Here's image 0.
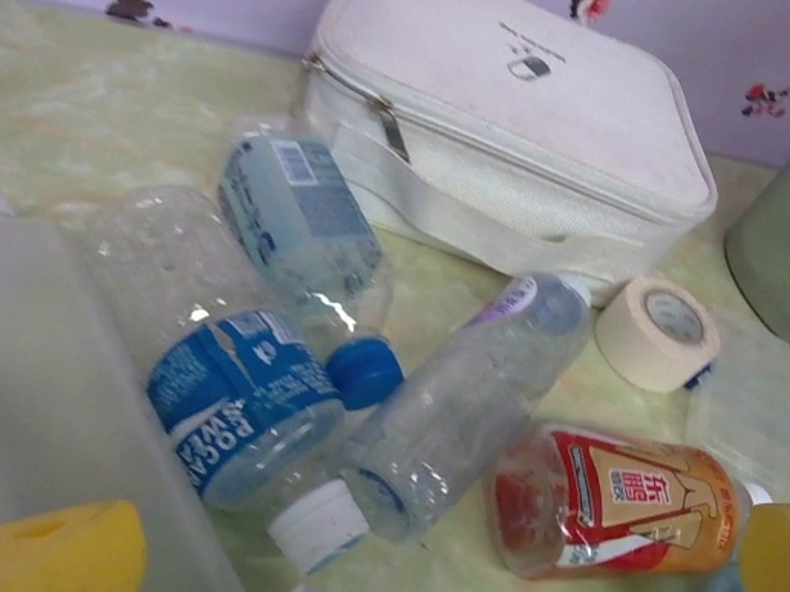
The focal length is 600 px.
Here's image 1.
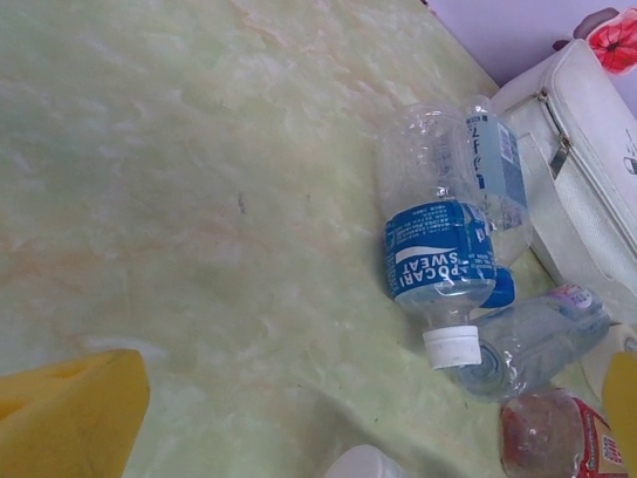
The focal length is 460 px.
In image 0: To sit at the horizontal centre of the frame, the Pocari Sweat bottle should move right.
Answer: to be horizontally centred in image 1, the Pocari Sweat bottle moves left.
